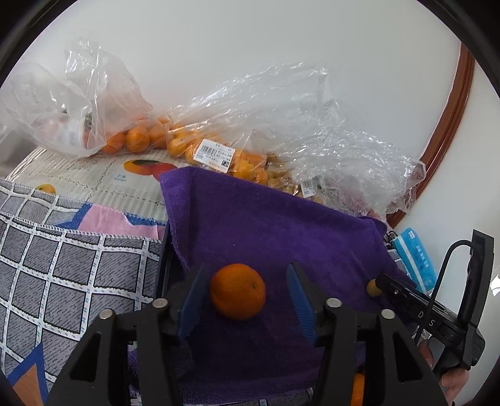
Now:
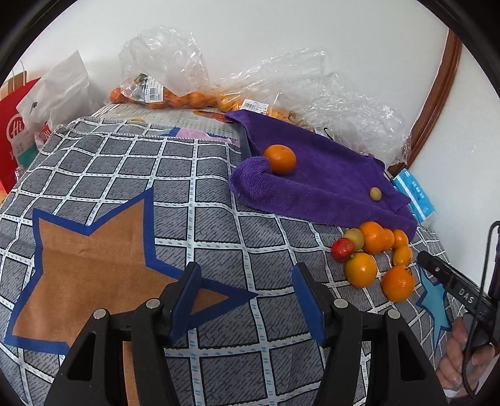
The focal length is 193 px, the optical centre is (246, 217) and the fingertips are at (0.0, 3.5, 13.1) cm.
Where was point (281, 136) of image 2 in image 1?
[246, 209]
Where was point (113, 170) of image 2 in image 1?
[7, 294]
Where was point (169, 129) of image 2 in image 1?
[76, 209]
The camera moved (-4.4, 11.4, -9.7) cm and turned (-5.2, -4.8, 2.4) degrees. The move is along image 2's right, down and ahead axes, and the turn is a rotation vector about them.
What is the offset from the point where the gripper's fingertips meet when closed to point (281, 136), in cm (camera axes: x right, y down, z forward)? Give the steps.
In image 1: (246, 209)
Lens distortion: too large to triangulate
Estimated depth ≈ 31.7 cm
Right of the camera ≈ 6.3 cm
Down from the camera ≈ -14.2 cm
Offset = (right, down, depth) - fingertips = (6.3, -14.2, 31.7) - (0.0, 3.5, 13.1) = (6.3, -17.7, 18.6) cm
Is that point where the fingertips would close? no
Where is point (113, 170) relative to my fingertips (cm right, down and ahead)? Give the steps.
In image 1: (7, 294)
Lens distortion: too large to triangulate
Estimated depth ≈ 16.1 cm
Right of the camera ≈ -13.8 cm
Down from the camera ≈ -4.9 cm
Offset = (right, down, depth) - fingertips = (-13.8, -4.9, 16.1) - (0.0, 3.5, 13.1) = (-13.8, -8.4, 3.0) cm
Is that point where the fingertips would close? no
